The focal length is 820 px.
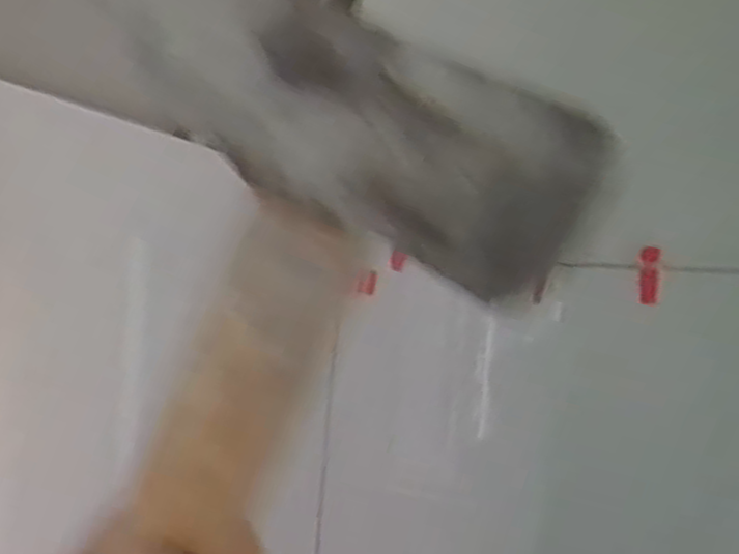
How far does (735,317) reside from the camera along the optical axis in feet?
2.965

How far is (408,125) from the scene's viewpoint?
145 millimetres

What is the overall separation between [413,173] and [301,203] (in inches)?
1.06

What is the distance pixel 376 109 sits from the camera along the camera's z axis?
0.148 meters

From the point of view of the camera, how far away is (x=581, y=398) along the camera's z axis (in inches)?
38.84

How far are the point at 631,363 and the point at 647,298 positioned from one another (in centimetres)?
7.9

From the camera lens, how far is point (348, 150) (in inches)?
6.00

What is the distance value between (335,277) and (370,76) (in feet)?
0.140

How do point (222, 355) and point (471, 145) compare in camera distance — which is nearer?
point (471, 145)

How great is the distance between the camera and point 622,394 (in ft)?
3.046

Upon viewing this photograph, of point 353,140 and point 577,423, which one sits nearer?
point 353,140

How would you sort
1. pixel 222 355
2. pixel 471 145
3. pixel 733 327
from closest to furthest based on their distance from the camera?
pixel 471 145
pixel 222 355
pixel 733 327

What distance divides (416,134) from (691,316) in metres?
0.852

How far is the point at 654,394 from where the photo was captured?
2.961 ft

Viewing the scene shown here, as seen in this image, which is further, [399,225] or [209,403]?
[209,403]

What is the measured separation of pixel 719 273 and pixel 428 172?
0.850 meters

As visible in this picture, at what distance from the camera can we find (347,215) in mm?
157

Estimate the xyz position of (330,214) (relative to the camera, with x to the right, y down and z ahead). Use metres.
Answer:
(-0.008, -0.012, 0.159)

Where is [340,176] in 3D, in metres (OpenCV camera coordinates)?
(-0.005, -0.019, 0.155)

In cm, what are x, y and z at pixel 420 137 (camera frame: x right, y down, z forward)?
(0.9, -2.4, 14.4)

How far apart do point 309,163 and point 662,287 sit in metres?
0.849

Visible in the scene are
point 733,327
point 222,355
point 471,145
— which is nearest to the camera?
point 471,145

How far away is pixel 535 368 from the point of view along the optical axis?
100.8cm
